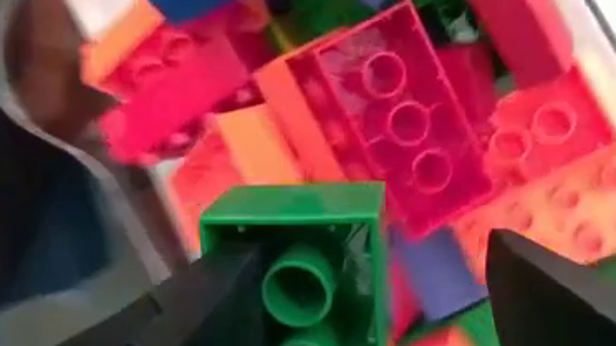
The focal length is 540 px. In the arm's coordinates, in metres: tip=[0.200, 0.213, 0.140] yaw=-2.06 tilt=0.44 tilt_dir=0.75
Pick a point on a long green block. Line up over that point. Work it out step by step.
Long green block: at (307, 308)
Going straight down, the gripper lands at: (385, 252)
Error right in the image ≈ -0.008 m
Error up in the image ≈ -0.004 m
Image right, in the arm's axes = (cos(yaw), sin(yaw)) = (cos(-2.06), sin(-2.06)) = (-0.470, -0.883)
Image up, in the arm's axes = (-sin(yaw), cos(yaw)) = (0.883, -0.470)
Move = error right × image right + error up × image up = -0.008 × (-0.470, -0.883) + (-0.004) × (0.883, -0.470) = (0.000, 0.009) m
New position = tip + move = (0.200, 0.213) + (0.000, 0.009) = (0.200, 0.222) m
Length of the move = √(0.000² + 0.009²) = 0.009 m
Already lined up (within 0.02 m)? 0.009 < 0.02, so yes
